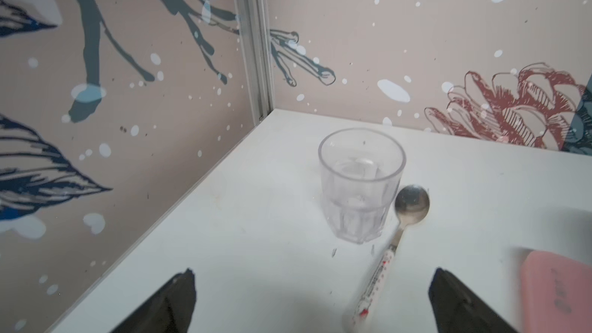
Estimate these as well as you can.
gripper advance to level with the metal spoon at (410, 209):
16 cm
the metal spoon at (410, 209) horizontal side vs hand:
Right
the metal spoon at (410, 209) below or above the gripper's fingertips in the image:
Above
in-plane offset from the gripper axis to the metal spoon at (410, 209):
11 cm to the right / 11 cm down
